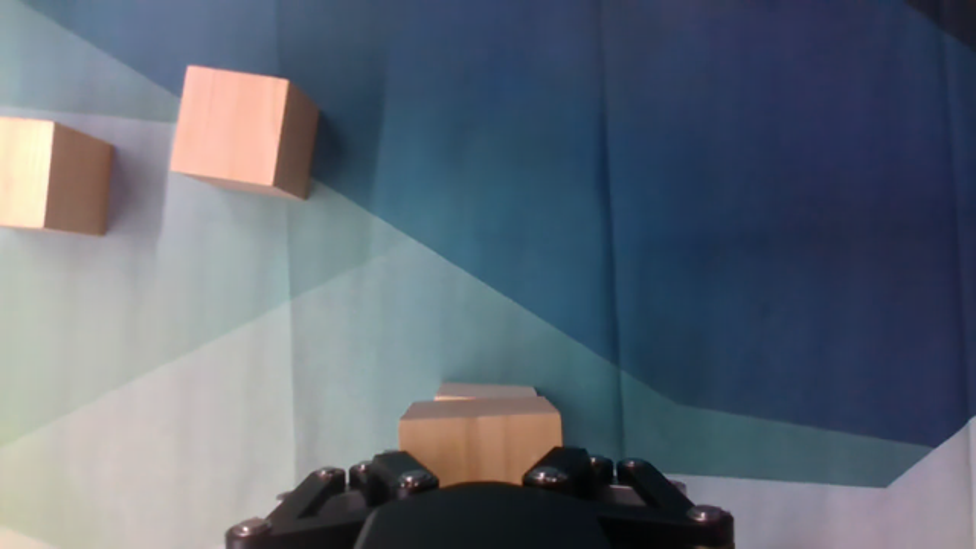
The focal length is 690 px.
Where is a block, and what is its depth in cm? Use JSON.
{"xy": [249, 115], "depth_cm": 38.2}
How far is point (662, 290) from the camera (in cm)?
43.5
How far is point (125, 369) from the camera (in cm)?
43.3
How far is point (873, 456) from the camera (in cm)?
43.0
